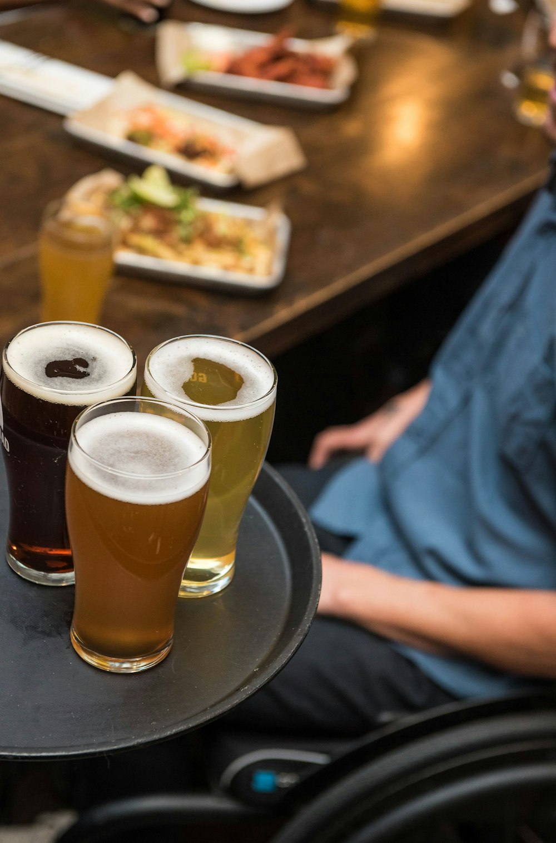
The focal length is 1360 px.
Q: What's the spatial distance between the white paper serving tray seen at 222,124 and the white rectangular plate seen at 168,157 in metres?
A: About 0.12 m.
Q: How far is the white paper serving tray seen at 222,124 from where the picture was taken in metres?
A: About 1.50 m.
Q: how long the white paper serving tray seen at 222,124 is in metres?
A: About 0.25 m.
